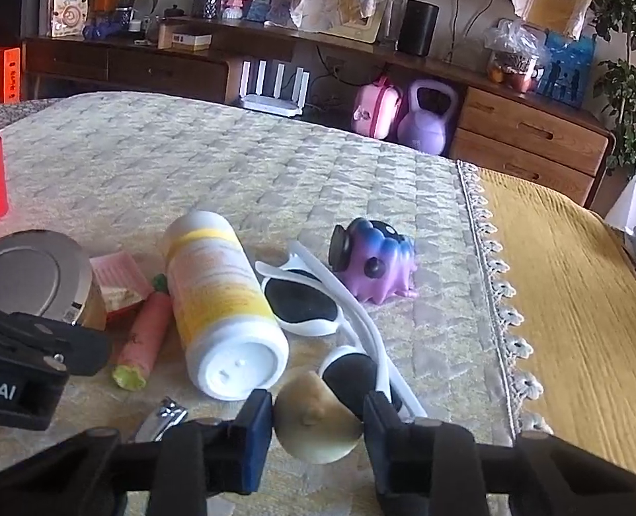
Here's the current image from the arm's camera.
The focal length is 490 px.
how far away is the spot at [149, 179] from the camera in this shot 40.2 centimetres
Pick the farther one: the spot at [26, 402] or the spot at [547, 307]. the spot at [547, 307]
Tell me how far into the scene the spot at [614, 307] sits, measured from the camera. 36.0 centimetres
What's the distance to the spot at [58, 13] from the camera position? 182.7 centimetres
